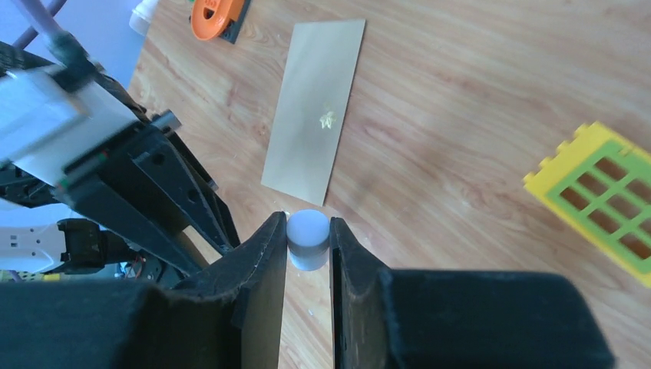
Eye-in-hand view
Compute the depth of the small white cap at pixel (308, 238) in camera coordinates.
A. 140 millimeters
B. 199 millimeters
A
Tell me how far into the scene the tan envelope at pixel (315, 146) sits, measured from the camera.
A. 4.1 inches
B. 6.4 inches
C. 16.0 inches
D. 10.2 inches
C
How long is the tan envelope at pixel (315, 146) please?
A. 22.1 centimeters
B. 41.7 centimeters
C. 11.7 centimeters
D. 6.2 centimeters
A
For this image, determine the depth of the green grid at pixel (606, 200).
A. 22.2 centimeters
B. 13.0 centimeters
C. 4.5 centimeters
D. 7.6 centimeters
A
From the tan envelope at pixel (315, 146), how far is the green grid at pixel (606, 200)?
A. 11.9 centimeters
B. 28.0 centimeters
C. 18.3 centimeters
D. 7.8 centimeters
B
